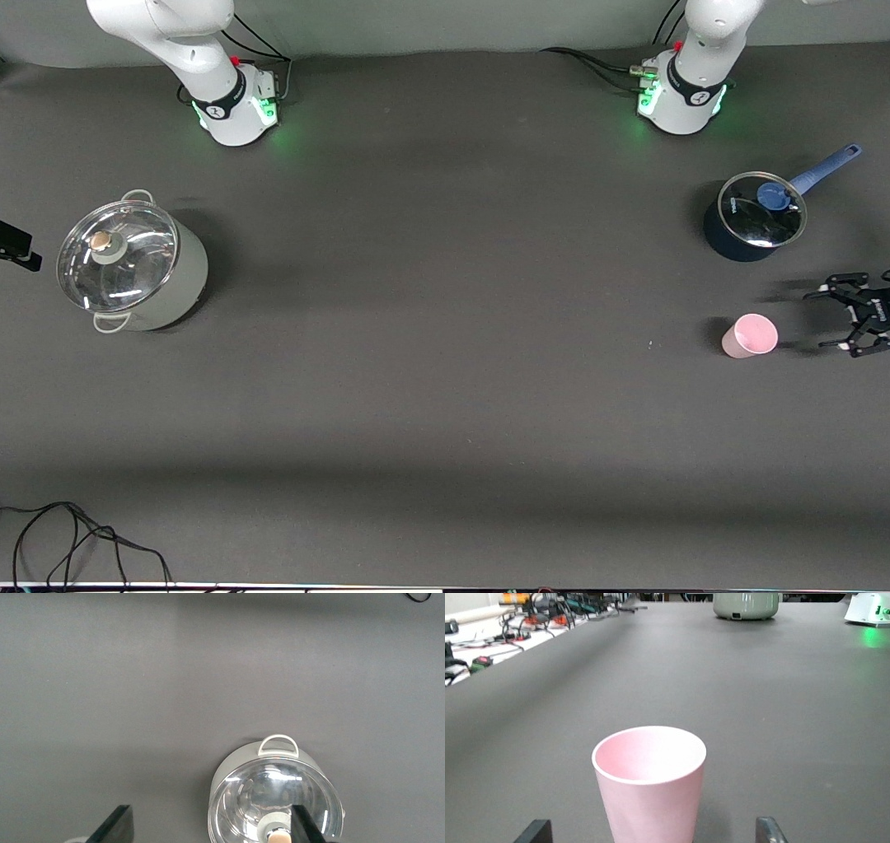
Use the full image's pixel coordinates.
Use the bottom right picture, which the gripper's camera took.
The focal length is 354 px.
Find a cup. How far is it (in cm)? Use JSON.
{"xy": [650, 797], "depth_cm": 20.9}
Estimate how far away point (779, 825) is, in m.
0.28
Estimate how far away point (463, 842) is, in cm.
27.0
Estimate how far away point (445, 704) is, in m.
0.54
